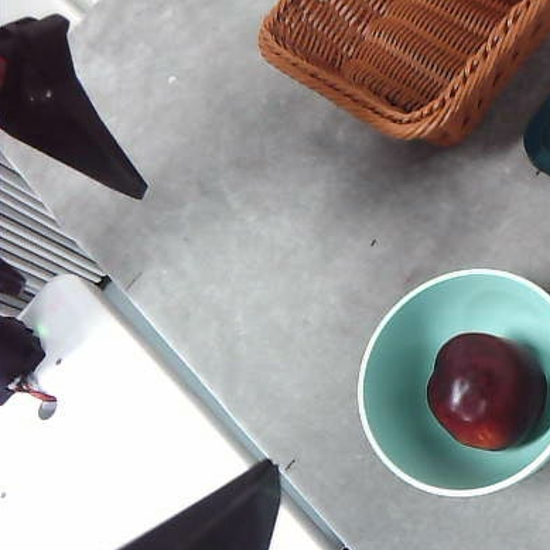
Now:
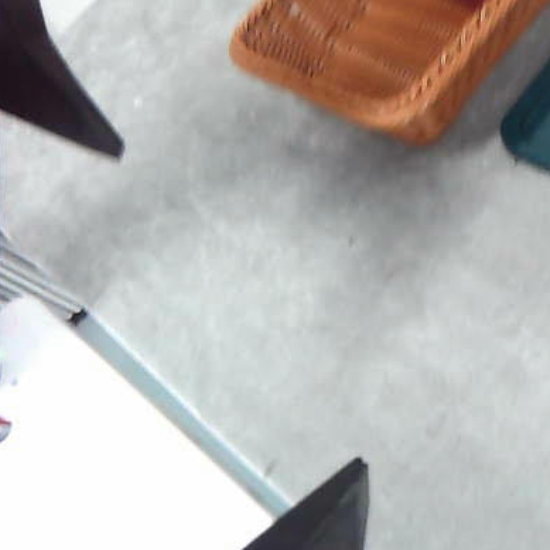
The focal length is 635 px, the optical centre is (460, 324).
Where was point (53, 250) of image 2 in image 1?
[92, 230]
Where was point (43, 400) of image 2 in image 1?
[85, 378]
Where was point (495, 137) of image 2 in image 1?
[518, 144]
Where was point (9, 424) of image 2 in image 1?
[54, 401]
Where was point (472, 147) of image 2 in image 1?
[495, 152]
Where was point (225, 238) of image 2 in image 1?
[253, 230]
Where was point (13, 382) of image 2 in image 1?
[57, 361]
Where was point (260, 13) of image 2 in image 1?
[290, 0]
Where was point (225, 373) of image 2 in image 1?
[251, 367]
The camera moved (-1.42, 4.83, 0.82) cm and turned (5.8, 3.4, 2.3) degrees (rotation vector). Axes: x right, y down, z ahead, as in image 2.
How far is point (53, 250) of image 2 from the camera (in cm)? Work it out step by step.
In image 1: (92, 230)
Lens distortion: small
With the camera's turn undone = (92, 230) rotated by (-5.8, -3.4, -2.3) degrees = (41, 309)
Disparity in y = 309 − 250 = 59 px
Pixels from centre = 309 − 324 = -15 px
Depth = (focal length × move down − pixels from centre × move ahead) ÷ disparity = (635 × 4.83 − (-15) × 0.82) ÷ 59 = (3067.05 − (-12.3)) ÷ 59 = 3079.35 ÷ 59 = 52.2 cm
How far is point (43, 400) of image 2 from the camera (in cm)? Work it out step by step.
In image 1: (85, 378)
Lens distortion: small
With the camera's turn undone = (85, 378) rotated by (-5.8, -3.4, -2.3) degrees = (30, 464)
Disparity in y = 464 − 400 = 64 px
Pixels from centre = 464 − 324 = 140 px
Depth = (focal length × move down − pixels from centre × move ahead) ÷ disparity = (635 × 4.83 − 140 × 0.82) ÷ 64 = (3067.05 − 114.8) ÷ 64 = 2952.25 ÷ 64 = 46.1 cm
